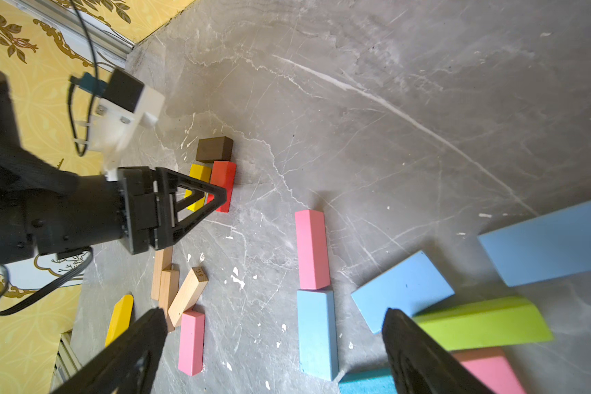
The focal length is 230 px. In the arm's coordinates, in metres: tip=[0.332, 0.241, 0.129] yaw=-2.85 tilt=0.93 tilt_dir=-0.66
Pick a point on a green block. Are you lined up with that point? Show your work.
Green block: at (503, 321)
Where the gripper would land, going straight down: (355, 290)
Gap right in the image ≈ 0.079 m
Gap up in the image ≈ -0.006 m
Image right, in the arm's axes = (cos(yaw), sin(yaw)) = (cos(-2.85), sin(-2.85)) = (-0.958, -0.287)
Image up, in the arm's axes = (-sin(yaw), cos(yaw)) = (0.287, -0.958)
Move = gap right × image right + gap up × image up = 0.079 × (-0.958, -0.287) + (-0.006) × (0.287, -0.958) = (-0.077, -0.017) m
New position = tip + move = (0.332, 0.241) + (-0.077, -0.017) = (0.255, 0.224) m
Length of the move = √((-0.077)² + (-0.017)²) = 0.079 m
Lined up (within 0.02 m)? 0.079 ≥ 0.02, so no
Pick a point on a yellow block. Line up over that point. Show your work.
Yellow block: at (119, 323)
Where the gripper would land, going straight down: (355, 290)
Gap right in the image ≈ -0.383 m
Gap up in the image ≈ -0.082 m
Image right, in the arm's axes = (cos(yaw), sin(yaw)) = (cos(-2.85), sin(-2.85)) = (-0.958, -0.287)
Image up, in the arm's axes = (-sin(yaw), cos(yaw)) = (0.287, -0.958)
Move = gap right × image right + gap up × image up = -0.383 × (-0.958, -0.287) + (-0.082) × (0.287, -0.958) = (0.343, 0.188) m
New position = tip + move = (0.332, 0.241) + (0.343, 0.188) = (0.675, 0.429) m
Length of the move = √(0.343² + 0.188²) = 0.391 m
Lined up already (within 0.02 m)? 0.391 ≥ 0.02, so no
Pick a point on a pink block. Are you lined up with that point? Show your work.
Pink block: at (309, 219)
Where the gripper would land, going straight down: (355, 290)
Gap right in the image ≈ -0.031 m
Gap up in the image ≈ 0.051 m
Image right, in the arm's axes = (cos(yaw), sin(yaw)) = (cos(-2.85), sin(-2.85)) = (-0.958, -0.287)
Image up, in the arm's axes = (-sin(yaw), cos(yaw)) = (0.287, -0.958)
Move = gap right × image right + gap up × image up = -0.031 × (-0.958, -0.287) + 0.051 × (0.287, -0.958) = (0.044, -0.040) m
New position = tip + move = (0.332, 0.241) + (0.044, -0.040) = (0.376, 0.201) m
Length of the move = √(0.044² + (-0.040)²) = 0.059 m
Lined up (within 0.02 m)? 0.059 ≥ 0.02, so no
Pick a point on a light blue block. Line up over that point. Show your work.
Light blue block: at (411, 286)
Where the gripper would land, going straight down: (355, 290)
Gap right in the image ≈ 0.037 m
Gap up in the image ≈ 0.006 m
Image right, in the arm's axes = (cos(yaw), sin(yaw)) = (cos(-2.85), sin(-2.85)) = (-0.958, -0.287)
Image up, in the arm's axes = (-sin(yaw), cos(yaw)) = (0.287, -0.958)
Move = gap right × image right + gap up × image up = 0.037 × (-0.958, -0.287) + 0.006 × (0.287, -0.958) = (-0.034, -0.016) m
New position = tip + move = (0.332, 0.241) + (-0.034, -0.016) = (0.298, 0.225) m
Length of the move = √((-0.034)² + (-0.016)²) = 0.038 m
Lined up already (within 0.02 m)? 0.038 ≥ 0.02, so no
